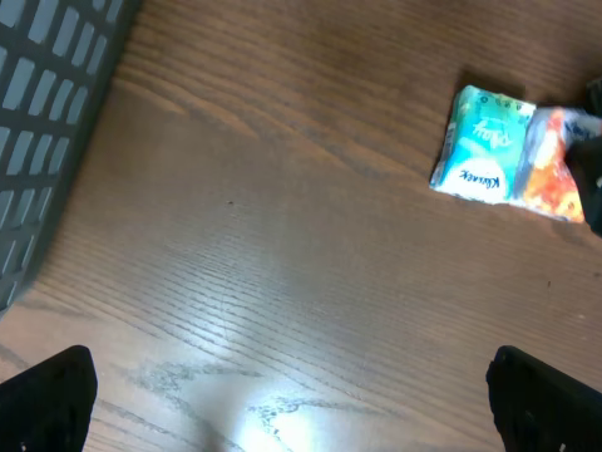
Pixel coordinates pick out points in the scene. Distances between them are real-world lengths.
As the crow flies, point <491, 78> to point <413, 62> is 2.4 in.
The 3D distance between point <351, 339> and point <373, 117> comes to 7.0 in.
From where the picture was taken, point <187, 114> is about 12.6 in away.
